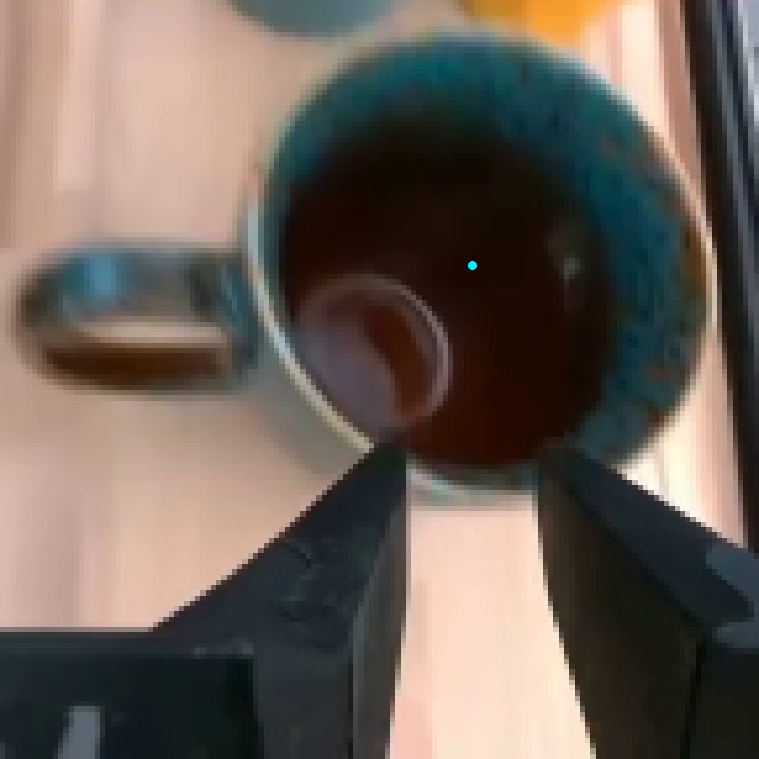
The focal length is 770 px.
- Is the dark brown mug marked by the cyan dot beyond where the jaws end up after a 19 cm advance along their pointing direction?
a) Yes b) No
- b
